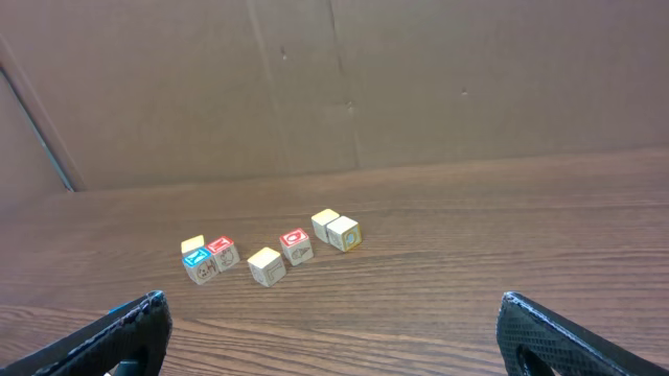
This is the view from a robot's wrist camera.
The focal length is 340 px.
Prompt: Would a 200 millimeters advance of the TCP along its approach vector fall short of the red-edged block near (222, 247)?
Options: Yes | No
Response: Yes

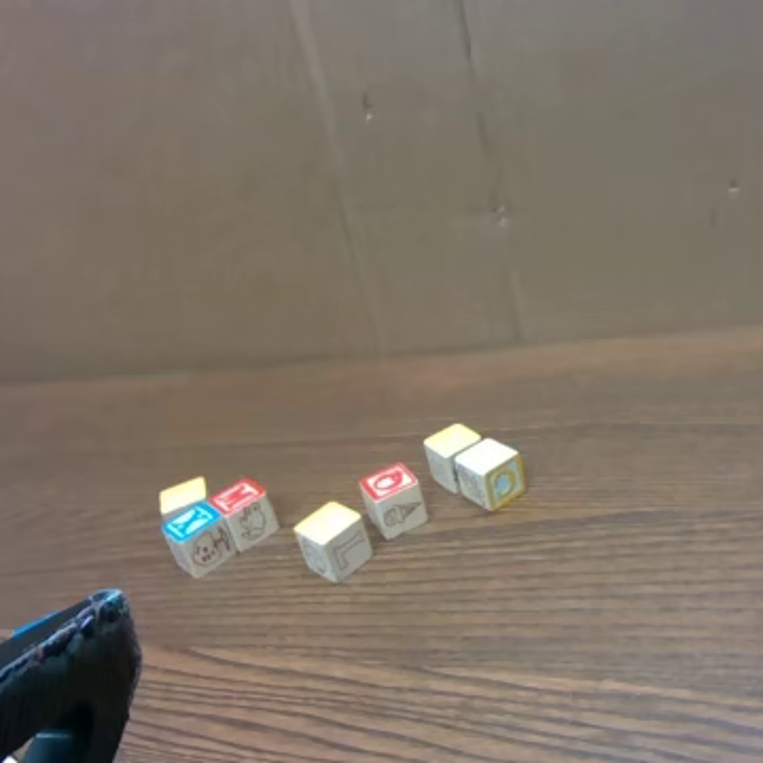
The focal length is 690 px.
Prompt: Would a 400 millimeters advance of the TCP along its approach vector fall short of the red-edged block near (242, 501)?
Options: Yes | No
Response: No

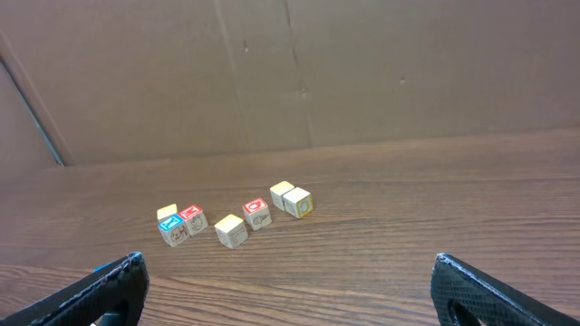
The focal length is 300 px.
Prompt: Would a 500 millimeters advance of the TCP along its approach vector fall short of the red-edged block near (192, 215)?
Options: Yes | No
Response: No

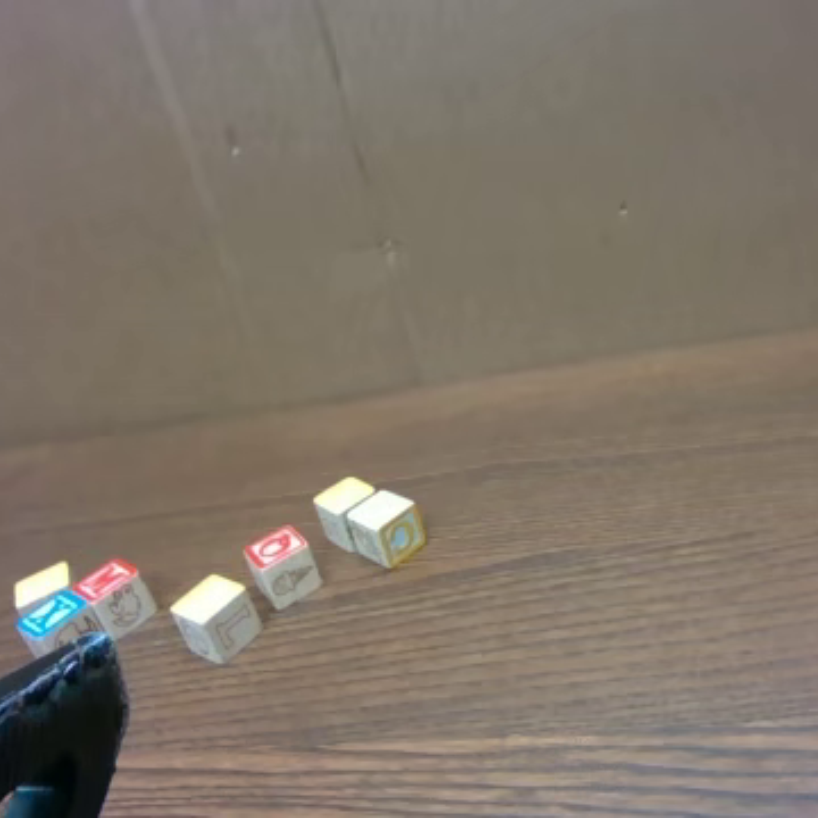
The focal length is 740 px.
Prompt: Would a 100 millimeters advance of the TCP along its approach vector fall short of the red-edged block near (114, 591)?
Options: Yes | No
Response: Yes

